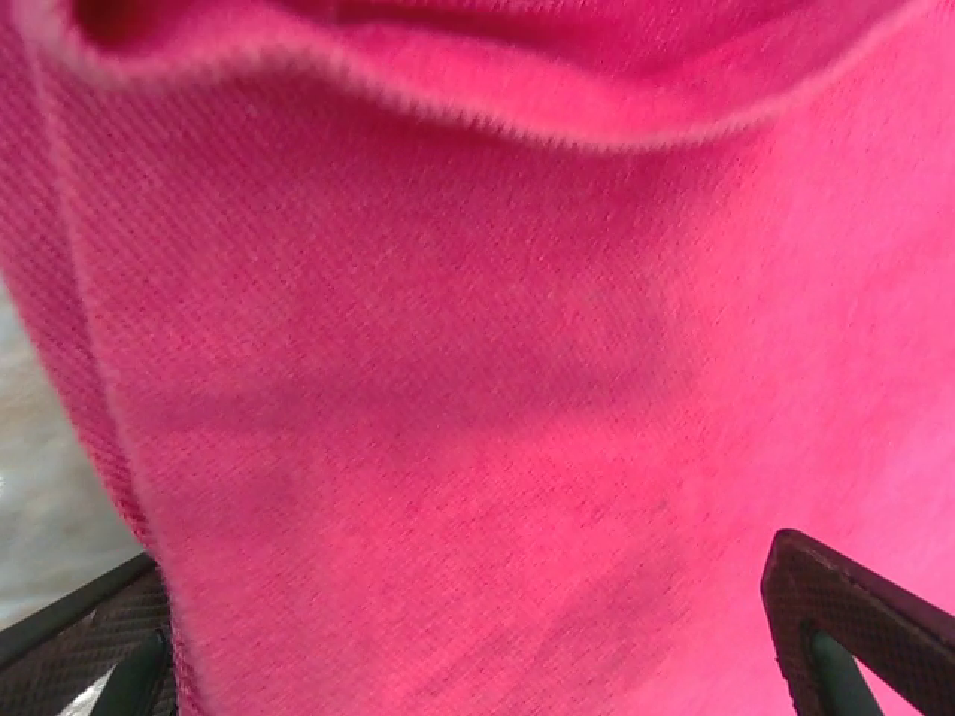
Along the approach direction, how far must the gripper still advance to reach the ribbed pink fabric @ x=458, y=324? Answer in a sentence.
The fingertips would come level with the ribbed pink fabric after a forward move of 2.0 cm.

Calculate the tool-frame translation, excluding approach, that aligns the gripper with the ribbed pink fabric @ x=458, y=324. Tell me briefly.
Shift 0.5 cm to the left and 3.4 cm up.

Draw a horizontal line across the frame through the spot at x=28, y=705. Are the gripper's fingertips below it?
No.

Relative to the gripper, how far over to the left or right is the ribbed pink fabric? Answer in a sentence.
The arm's lateral step to align the jaws with the ribbed pink fabric is 0.5 cm to the left.

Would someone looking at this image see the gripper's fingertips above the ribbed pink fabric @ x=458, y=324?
No.

